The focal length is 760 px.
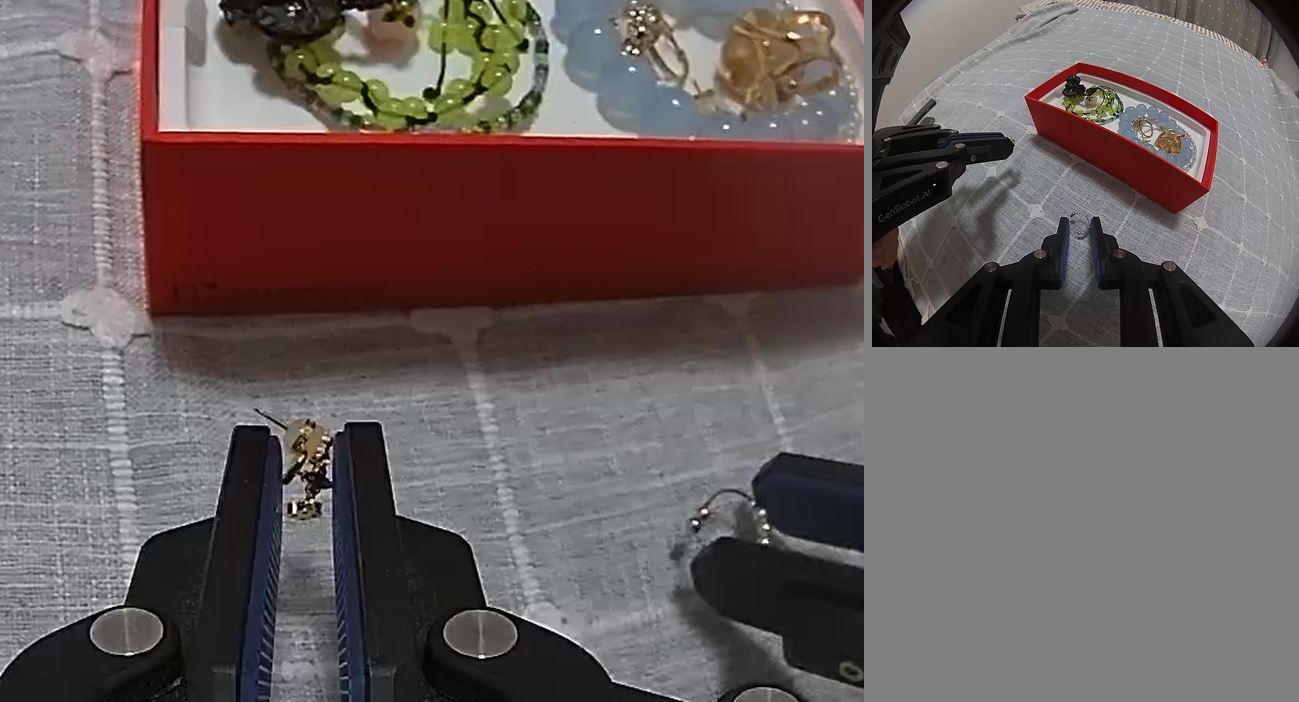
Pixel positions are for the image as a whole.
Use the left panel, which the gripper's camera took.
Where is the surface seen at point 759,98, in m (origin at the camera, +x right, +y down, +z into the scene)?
(0.074, -0.053, 0.188)

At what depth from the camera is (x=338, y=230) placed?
0.509ft

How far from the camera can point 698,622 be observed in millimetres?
170

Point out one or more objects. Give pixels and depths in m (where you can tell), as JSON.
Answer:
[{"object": "small gold earring", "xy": [303, 460]}, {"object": "red box", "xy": [514, 222], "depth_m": 0.162}, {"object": "green bead bracelet", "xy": [418, 62]}]

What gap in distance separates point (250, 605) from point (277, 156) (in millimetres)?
71

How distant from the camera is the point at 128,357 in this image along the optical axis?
165mm

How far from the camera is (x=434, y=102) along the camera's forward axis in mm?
164

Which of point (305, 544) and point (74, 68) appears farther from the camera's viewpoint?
point (74, 68)

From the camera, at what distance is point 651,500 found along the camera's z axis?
0.180 metres

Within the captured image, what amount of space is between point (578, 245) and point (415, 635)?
0.105 m

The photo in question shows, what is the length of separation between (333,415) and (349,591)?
0.079 m

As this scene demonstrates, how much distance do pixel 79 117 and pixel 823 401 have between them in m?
0.183

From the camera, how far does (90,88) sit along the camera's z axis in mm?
190

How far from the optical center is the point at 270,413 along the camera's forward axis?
0.553ft

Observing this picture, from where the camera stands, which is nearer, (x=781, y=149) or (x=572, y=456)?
(x=781, y=149)

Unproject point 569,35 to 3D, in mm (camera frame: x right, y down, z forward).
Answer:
(30, -65, 181)

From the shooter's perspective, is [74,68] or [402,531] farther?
[74,68]

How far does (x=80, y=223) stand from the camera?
0.175 meters
